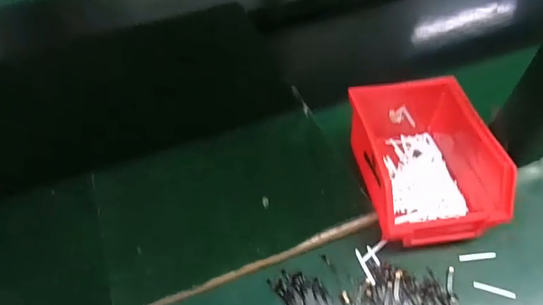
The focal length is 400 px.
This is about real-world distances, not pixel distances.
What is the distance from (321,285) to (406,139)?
0.615 ft

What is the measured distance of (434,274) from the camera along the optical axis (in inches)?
13.41

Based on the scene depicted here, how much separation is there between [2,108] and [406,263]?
0.80 m

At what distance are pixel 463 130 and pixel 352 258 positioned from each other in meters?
0.16

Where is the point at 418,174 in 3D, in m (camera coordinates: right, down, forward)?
(0.146, 0.022, 0.398)

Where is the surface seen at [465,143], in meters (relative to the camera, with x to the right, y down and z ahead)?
(0.179, -0.008, 0.370)

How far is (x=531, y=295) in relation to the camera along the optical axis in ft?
1.07

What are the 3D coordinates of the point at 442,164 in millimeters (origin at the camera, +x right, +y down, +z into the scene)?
(172, 12, 403)

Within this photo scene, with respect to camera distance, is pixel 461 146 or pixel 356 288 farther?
pixel 461 146

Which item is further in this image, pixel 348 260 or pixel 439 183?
pixel 439 183

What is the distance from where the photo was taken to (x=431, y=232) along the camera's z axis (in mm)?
334

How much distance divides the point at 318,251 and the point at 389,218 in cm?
7.0

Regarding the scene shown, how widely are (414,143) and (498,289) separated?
159 mm

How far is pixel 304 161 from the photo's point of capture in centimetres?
40.9

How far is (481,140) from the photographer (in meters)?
0.35

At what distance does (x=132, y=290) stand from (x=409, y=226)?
23.7cm

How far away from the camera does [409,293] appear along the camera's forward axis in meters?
0.33

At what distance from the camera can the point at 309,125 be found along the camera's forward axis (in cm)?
43.5

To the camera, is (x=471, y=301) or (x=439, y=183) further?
(x=439, y=183)

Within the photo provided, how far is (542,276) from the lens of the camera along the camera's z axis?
1.115 feet

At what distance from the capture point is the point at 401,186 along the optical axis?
390 millimetres
